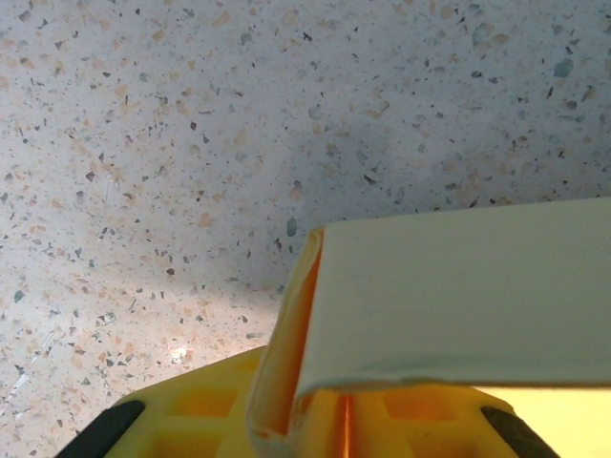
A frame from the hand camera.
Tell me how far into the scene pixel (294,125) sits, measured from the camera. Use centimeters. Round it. 11 cm
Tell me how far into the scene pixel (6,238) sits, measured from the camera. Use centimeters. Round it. 12 cm
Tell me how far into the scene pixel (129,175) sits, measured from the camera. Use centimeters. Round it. 11 cm
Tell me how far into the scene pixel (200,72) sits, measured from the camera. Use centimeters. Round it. 11 cm
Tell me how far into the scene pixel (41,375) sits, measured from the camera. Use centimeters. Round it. 13 cm
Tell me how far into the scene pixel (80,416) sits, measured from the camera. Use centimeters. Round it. 13 cm
